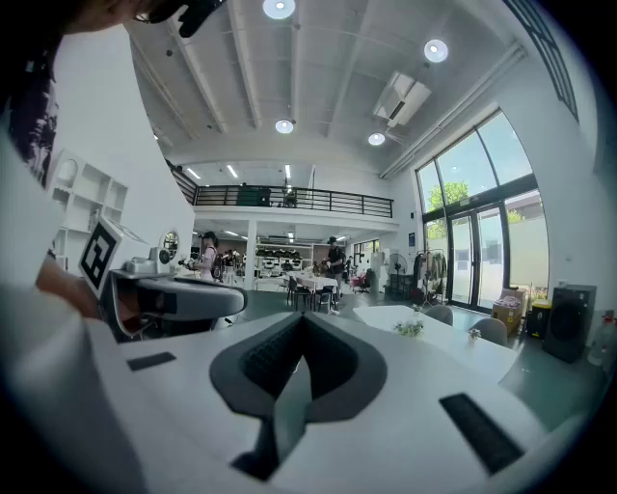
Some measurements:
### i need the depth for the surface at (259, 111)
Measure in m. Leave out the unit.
4.410

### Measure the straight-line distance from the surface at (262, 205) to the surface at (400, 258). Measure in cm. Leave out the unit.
556.6

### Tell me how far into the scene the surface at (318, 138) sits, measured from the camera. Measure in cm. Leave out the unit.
559.3

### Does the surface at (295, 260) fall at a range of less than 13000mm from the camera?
yes

